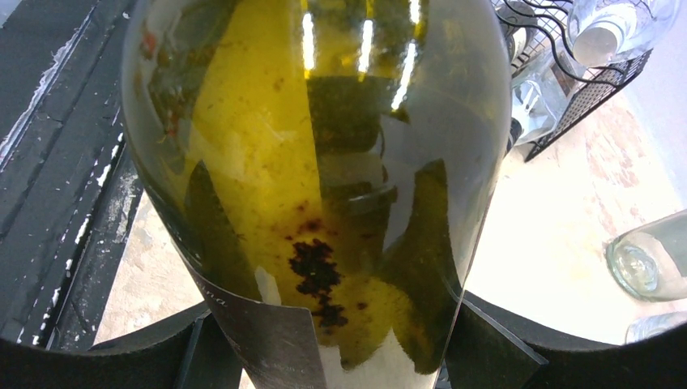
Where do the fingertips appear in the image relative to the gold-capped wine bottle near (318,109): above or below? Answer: below
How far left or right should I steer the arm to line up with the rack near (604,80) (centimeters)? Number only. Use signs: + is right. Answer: 26.9
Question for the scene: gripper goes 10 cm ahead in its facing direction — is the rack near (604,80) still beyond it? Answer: yep
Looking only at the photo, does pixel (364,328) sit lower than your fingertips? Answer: yep
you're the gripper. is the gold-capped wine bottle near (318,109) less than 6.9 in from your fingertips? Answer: yep
